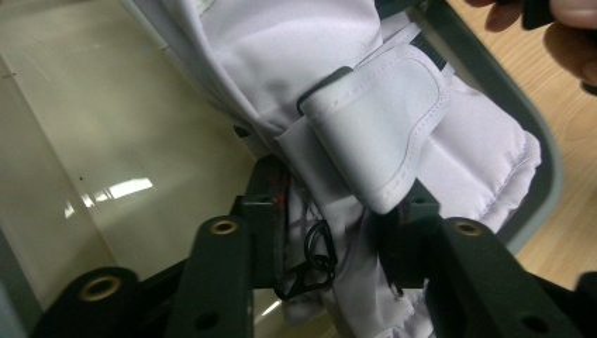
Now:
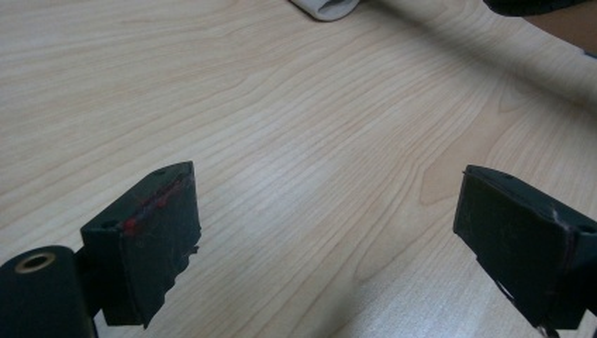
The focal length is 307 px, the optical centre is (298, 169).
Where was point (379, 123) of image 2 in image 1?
[545, 84]
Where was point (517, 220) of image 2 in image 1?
on the gripper
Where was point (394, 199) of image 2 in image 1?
[554, 133]
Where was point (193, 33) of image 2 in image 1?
out of view
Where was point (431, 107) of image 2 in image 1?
[573, 78]
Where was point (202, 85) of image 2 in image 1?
hidden
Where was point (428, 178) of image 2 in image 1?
[570, 125]
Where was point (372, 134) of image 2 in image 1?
[542, 91]
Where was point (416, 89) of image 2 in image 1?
hidden
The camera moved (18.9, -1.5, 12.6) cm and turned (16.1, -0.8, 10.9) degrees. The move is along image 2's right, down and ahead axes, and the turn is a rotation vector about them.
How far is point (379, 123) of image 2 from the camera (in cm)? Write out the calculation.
In image 1: (545, 84)
Lens distortion: small
Corrected for the turn = (545, 84) rotated by (-16.1, 0.8, -10.9) degrees = (526, 128)
Shift in x = 526 − 379 = 147 px
Pixels from centre = 526 − 298 = 228 px
Depth = (focal length × move right − pixels from centre × move ahead) ÷ shift = (307 × 18.9 − 228 × 12.6) ÷ 147 = (5802.3 − 2872.8) ÷ 147 = 2929.5 ÷ 147 = 19.9 cm
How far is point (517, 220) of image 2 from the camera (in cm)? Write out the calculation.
In image 1: it moves with the camera, so can't triangulate
Estimated depth ≈ 7.3 cm
